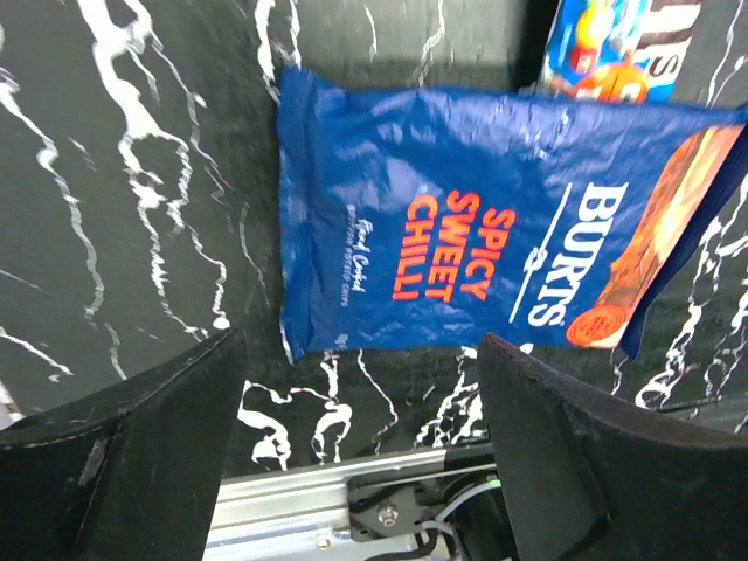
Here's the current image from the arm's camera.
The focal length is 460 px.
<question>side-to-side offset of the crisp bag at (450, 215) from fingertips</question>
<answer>3.6 cm to the right</answer>
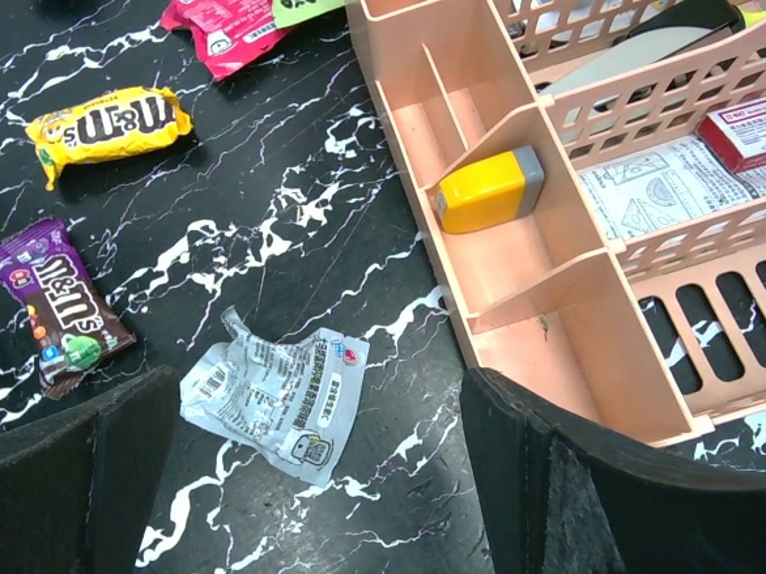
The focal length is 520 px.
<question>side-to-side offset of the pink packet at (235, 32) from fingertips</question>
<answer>7.0 cm to the left</answer>
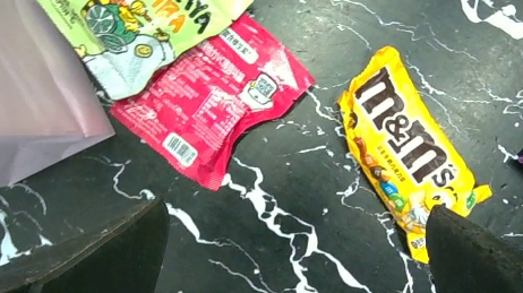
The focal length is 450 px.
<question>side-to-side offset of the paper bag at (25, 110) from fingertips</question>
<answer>12.4 cm to the left</answer>
